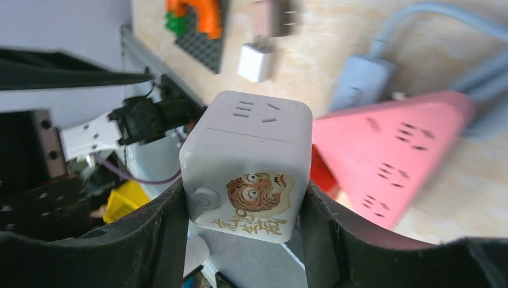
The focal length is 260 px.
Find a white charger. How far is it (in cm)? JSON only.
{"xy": [245, 150], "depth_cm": 10.6}
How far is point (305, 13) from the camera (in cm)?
30.4
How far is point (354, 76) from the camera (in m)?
0.257
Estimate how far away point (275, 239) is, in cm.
12.9
